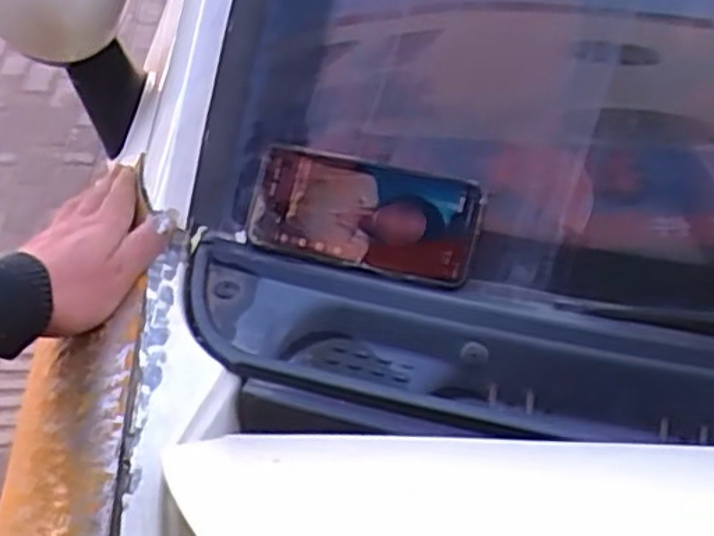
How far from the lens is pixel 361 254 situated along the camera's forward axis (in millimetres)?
575

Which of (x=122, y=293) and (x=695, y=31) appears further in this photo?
(x=695, y=31)

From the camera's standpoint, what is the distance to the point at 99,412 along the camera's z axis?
0.494m

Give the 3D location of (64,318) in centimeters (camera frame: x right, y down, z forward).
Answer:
(-19.1, 3.3, 53.1)

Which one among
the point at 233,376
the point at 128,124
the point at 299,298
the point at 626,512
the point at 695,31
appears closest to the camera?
the point at 626,512

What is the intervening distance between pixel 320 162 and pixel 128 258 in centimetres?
15.0

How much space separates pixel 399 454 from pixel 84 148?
215.5 cm

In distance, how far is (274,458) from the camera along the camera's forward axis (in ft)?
1.544

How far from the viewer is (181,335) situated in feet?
1.774

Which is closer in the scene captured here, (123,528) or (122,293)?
(123,528)

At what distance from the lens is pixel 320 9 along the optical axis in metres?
0.654

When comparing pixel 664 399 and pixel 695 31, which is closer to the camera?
pixel 664 399

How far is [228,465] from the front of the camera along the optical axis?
46.8 centimetres

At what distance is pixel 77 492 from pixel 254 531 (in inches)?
4.09

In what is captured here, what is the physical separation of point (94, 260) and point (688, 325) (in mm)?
387

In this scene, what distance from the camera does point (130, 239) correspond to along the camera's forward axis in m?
0.579

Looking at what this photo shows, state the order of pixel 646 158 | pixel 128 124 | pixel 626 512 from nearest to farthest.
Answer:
pixel 626 512 → pixel 128 124 → pixel 646 158

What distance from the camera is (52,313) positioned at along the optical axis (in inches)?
20.84

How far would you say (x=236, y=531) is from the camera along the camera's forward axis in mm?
461

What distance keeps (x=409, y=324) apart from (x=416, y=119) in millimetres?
913

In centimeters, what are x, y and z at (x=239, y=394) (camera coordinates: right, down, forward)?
(-7.5, 8.1, 52.0)

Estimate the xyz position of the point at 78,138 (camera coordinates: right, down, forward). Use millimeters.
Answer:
(-831, -385, 2447)

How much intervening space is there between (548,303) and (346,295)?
0.447ft
